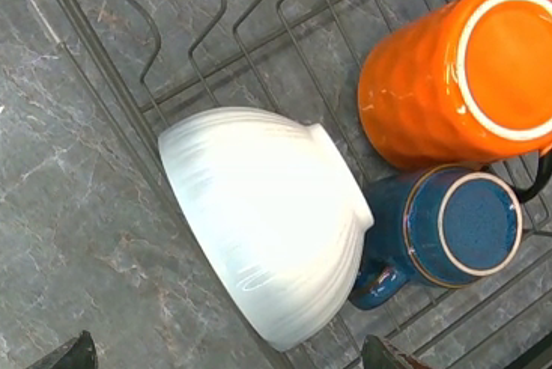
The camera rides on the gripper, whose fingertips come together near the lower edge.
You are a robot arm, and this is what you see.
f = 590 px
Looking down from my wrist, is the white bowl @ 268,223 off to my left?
no
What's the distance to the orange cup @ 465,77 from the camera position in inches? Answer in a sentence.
From where the picture was taken, the orange cup @ 465,77 is about 10.6 inches away.
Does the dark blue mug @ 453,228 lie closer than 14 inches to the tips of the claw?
yes
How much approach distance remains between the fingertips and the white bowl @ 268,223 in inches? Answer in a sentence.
Along the tool axis, the white bowl @ 268,223 sits beyond the tool tip by 3.2 inches.
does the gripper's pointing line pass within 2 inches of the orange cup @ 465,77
no
